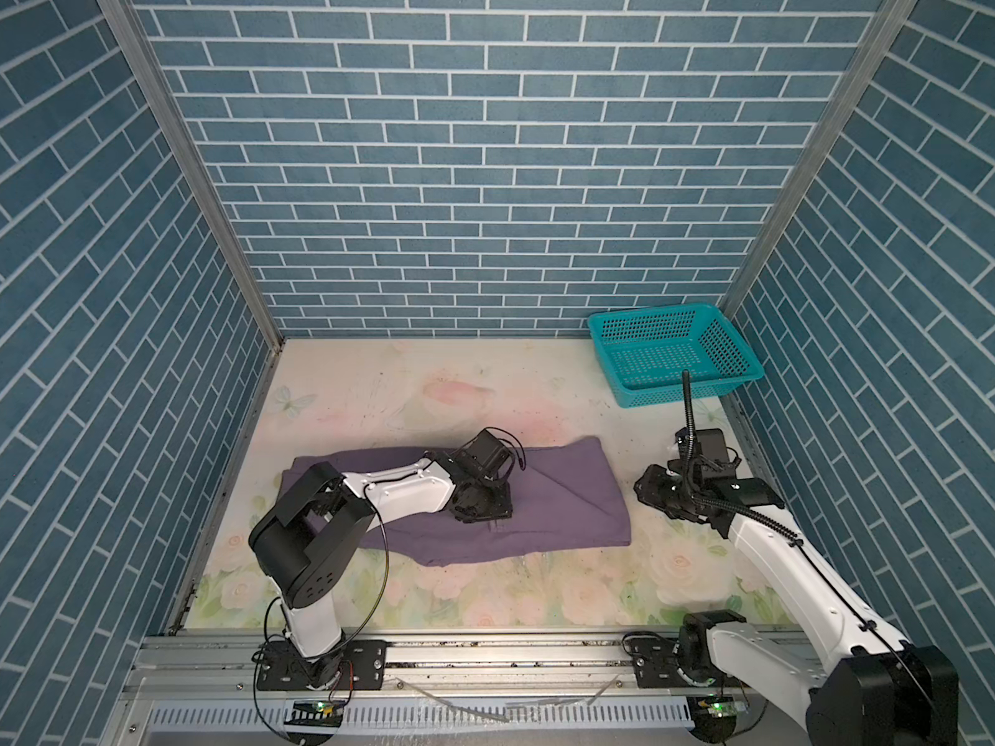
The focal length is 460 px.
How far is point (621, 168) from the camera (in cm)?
91.9
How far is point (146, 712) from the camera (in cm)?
71.6
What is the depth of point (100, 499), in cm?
68.3
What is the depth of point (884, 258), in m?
0.741
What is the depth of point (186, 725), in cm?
70.5
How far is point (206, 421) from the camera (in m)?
0.965
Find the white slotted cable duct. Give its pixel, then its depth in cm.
(520, 713), 71.5 cm
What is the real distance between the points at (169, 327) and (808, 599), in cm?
103.1
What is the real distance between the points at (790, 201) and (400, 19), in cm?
82.8
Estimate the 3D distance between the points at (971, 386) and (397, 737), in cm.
95.1
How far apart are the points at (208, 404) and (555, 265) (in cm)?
82.8
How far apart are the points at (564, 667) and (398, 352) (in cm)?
79.4
